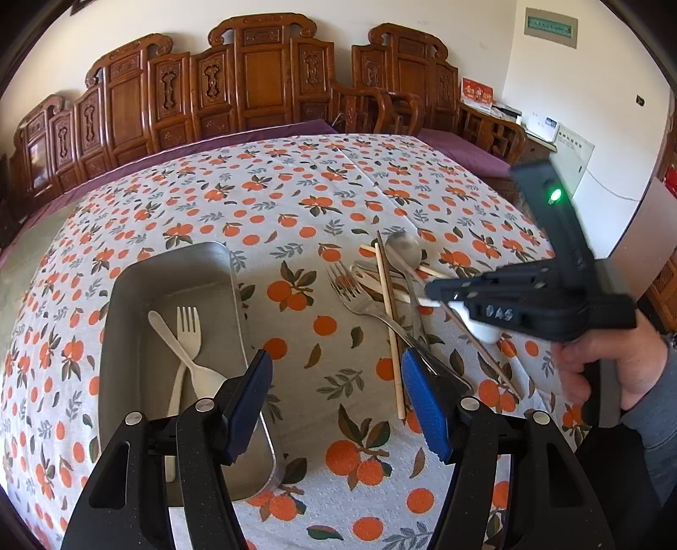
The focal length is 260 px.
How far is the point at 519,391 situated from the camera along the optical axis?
19.1cm

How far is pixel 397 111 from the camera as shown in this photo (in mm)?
812

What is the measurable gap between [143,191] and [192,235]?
257 millimetres

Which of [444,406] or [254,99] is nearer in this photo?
[444,406]

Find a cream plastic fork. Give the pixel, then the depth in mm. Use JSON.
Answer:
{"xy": [189, 327], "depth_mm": 206}

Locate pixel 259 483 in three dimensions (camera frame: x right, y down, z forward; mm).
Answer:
(-55, 137, 139)

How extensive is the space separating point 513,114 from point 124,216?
2.10 metres

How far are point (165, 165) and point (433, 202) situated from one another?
61.7 centimetres

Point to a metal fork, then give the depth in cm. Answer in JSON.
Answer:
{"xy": [353, 292], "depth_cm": 25.9}

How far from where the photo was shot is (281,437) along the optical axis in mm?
164

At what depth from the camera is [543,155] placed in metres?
1.10

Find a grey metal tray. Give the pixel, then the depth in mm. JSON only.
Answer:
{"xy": [127, 279], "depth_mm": 189}

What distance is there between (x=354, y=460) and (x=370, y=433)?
2.4cm

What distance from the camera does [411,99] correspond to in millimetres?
701

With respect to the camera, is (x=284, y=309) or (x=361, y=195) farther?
(x=361, y=195)

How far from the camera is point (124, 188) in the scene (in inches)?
16.44

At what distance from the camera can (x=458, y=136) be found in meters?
1.22

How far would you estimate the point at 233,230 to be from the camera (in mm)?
314

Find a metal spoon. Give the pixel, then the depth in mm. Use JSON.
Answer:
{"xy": [404, 246], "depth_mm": 292}

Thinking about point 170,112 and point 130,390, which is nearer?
point 130,390

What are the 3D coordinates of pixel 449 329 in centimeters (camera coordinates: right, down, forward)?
(10.9, 4.1, 23.6)

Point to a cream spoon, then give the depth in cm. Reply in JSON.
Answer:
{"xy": [162, 327], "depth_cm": 20.5}

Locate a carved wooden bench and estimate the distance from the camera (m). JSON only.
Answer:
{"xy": [253, 80], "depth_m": 0.883}
